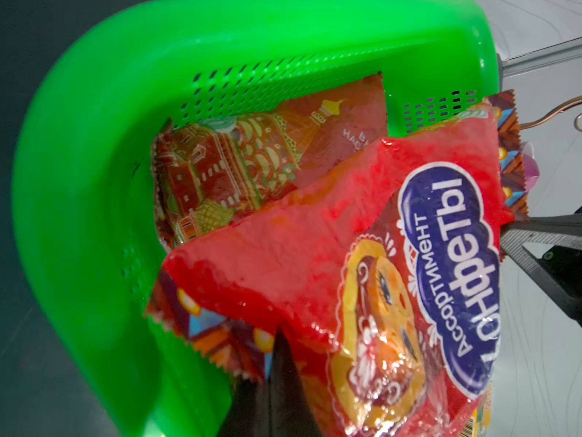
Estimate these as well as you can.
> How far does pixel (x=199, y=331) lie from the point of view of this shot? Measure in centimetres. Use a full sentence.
The camera sees pixel (x=199, y=331) at a depth of 7.8 cm.
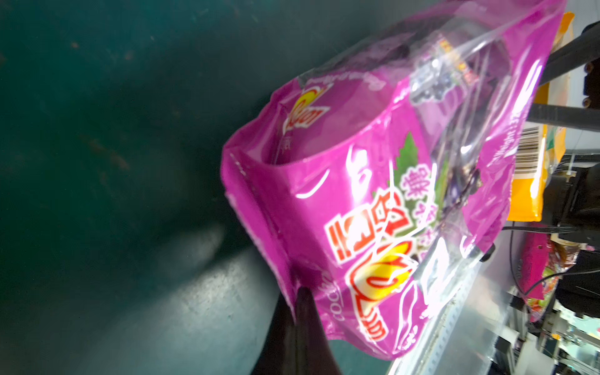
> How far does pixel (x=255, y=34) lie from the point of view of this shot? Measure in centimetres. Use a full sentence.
The camera sees pixel (x=255, y=34) at a depth of 9.3 cm.
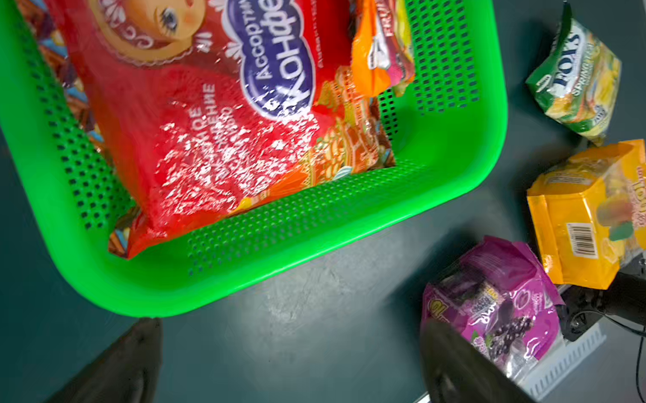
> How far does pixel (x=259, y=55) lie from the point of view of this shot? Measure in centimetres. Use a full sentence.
The camera sees pixel (x=259, y=55) at a depth of 16.9 cm.
